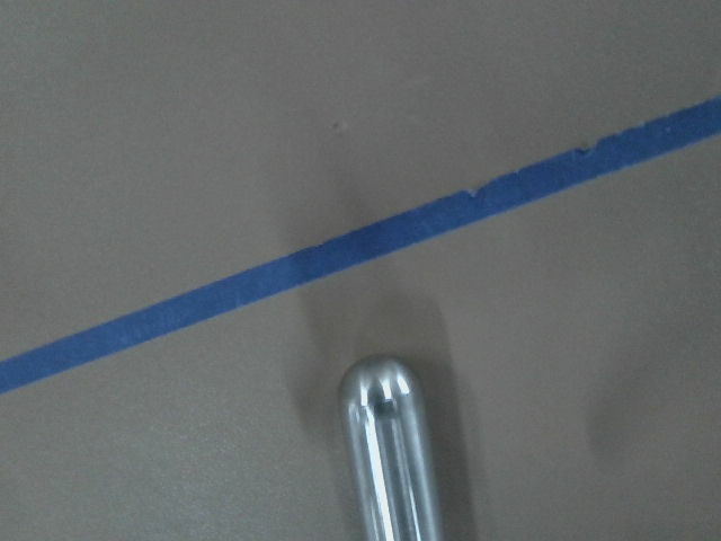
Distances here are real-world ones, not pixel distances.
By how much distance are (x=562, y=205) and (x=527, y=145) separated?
1.9 cm

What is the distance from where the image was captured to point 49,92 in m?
0.147

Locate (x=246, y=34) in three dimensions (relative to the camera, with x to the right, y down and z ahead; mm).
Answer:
(-31, -64, 141)

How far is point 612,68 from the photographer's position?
138 millimetres

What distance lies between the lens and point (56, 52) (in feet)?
0.475

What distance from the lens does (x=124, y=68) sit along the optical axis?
145 millimetres

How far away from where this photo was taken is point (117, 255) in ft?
0.513

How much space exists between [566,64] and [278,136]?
7.9 cm

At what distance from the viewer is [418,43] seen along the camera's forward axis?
0.139 m

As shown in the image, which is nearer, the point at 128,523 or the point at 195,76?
the point at 195,76

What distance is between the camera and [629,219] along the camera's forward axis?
146mm

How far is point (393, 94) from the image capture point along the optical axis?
5.60 inches

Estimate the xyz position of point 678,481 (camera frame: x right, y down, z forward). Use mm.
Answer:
(99, 65, 163)

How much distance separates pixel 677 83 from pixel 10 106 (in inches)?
7.24

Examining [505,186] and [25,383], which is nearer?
[505,186]

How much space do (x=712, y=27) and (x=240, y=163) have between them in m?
0.130

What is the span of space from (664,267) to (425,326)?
70 millimetres

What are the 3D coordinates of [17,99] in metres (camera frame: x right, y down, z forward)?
(-0.098, -0.049, 0.148)

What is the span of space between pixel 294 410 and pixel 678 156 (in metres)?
0.133

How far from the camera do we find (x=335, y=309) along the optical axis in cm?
15.6

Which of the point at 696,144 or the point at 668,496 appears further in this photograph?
the point at 668,496
